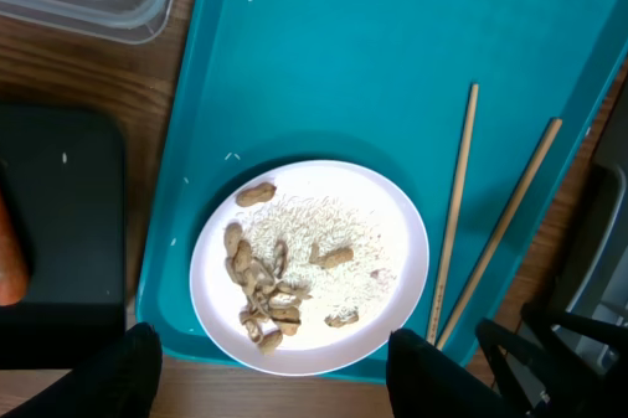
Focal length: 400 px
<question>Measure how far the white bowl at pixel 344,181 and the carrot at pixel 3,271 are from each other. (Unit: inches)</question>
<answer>A string stretched from the white bowl at pixel 344,181 to the carrot at pixel 3,271 would measure 9.6 inches.</answer>
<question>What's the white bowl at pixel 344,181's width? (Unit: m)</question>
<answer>In reality, the white bowl at pixel 344,181 is 0.190 metres wide.</answer>
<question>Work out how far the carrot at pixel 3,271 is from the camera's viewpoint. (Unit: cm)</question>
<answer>The range from the camera to the carrot at pixel 3,271 is 26.5 centimetres.</answer>
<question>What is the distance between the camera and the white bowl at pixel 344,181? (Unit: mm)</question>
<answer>From where the picture was taken, the white bowl at pixel 344,181 is about 303 millimetres away.</answer>
